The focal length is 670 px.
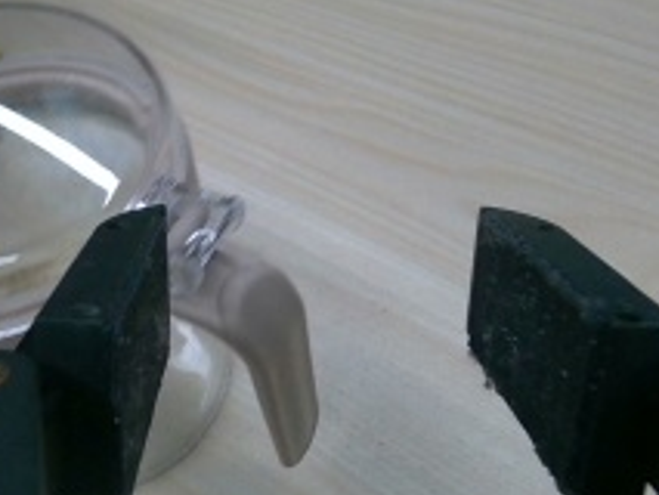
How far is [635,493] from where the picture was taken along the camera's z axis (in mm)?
82

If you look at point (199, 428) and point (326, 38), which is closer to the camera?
point (199, 428)

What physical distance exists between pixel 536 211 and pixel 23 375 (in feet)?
0.709

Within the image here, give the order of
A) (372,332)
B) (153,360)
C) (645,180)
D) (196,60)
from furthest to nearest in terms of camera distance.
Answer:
(196,60), (645,180), (372,332), (153,360)

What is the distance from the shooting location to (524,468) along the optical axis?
0.197 metres

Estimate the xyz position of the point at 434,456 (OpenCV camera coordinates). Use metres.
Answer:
(0.029, 0.059, 0.198)

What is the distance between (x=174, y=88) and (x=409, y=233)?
0.407ft

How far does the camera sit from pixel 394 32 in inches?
12.30

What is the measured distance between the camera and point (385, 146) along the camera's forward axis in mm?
269

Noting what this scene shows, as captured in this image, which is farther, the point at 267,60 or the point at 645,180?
the point at 267,60

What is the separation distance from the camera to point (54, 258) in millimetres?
105

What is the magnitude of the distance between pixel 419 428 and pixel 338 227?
0.077 metres

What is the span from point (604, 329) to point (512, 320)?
0.067 ft

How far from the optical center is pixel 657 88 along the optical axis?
29.2 cm

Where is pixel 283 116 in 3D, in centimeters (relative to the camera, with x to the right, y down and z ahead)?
(-2.0, -5.5, 27.9)

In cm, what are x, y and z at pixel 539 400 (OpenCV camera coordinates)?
(2.6, 1.9, 8.8)

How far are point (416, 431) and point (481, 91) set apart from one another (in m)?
0.153

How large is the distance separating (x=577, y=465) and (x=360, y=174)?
0.188 meters

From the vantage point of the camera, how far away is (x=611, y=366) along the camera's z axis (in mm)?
76

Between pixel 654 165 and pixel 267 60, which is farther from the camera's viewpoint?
pixel 267 60

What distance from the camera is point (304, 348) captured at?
5.51 inches

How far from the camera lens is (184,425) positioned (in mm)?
199

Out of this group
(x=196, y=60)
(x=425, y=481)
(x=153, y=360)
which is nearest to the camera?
(x=153, y=360)
